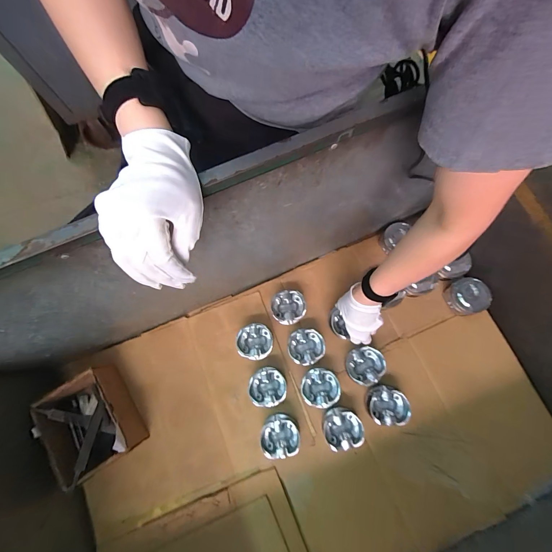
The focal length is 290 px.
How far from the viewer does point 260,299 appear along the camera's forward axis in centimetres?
74.1

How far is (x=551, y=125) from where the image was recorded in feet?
0.62

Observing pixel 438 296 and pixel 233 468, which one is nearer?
pixel 233 468

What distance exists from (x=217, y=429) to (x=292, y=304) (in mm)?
342

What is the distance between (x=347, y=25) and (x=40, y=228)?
4.159ft

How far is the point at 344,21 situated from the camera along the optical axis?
0.598ft

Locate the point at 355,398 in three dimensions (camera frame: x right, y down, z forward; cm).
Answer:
(18.4, 28.6, 66.9)

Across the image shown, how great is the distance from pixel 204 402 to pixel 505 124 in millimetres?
714

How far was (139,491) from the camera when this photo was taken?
2.066ft

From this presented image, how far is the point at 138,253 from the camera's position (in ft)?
0.91

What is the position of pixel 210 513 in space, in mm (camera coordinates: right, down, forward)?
(-144, 520, 630)

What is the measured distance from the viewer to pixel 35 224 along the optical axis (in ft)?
3.50

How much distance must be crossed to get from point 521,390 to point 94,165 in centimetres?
149.7

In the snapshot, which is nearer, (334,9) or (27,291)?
(334,9)

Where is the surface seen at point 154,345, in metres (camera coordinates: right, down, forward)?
(-0.303, 0.175, 0.720)

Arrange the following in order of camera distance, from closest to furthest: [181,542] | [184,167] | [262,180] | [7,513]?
[184,167] → [262,180] → [7,513] → [181,542]

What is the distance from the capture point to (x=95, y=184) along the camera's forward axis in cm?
108.6

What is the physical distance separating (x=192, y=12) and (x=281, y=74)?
7.5 cm

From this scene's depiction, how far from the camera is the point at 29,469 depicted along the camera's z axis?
21.81 inches

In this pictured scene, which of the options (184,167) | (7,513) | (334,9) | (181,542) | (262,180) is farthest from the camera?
(181,542)

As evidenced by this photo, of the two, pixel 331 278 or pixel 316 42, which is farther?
pixel 331 278

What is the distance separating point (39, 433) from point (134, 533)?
0.946 ft

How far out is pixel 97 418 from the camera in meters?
0.63
